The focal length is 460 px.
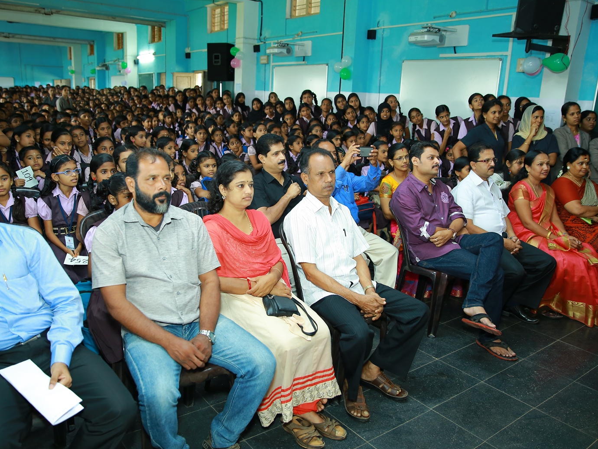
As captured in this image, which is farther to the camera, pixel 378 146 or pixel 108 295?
pixel 378 146

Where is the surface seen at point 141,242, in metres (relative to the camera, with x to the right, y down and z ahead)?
(-0.64, 0.07, 1.84)

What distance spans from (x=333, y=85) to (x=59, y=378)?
356 inches

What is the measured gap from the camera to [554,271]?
3341 mm

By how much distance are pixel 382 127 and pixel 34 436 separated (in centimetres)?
605

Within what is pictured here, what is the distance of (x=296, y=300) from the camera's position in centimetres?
228

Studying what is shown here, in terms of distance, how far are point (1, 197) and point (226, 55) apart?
371 inches

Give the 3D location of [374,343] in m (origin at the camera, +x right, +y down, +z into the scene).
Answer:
(0.48, 0.76, 2.93)

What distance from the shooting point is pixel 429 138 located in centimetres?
627

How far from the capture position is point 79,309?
1.76 metres

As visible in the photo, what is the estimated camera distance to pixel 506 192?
4.34 metres

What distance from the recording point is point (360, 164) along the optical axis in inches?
195

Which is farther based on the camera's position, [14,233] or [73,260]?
[73,260]

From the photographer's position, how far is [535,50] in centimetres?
627

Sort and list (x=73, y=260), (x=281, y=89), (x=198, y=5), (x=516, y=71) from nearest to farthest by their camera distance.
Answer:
(x=73, y=260) → (x=516, y=71) → (x=281, y=89) → (x=198, y=5)

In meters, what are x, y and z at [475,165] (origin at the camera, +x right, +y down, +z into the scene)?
(1.26, -0.42, 3.34)

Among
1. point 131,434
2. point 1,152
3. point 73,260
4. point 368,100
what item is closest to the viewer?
point 131,434

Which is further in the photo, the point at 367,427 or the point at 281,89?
the point at 281,89

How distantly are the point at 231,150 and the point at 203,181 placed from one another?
1.80 meters

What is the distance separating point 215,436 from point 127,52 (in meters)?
19.4

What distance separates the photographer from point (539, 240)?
3.48 m

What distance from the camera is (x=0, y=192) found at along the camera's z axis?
108 inches

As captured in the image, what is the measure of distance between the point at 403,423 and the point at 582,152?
8.63 ft
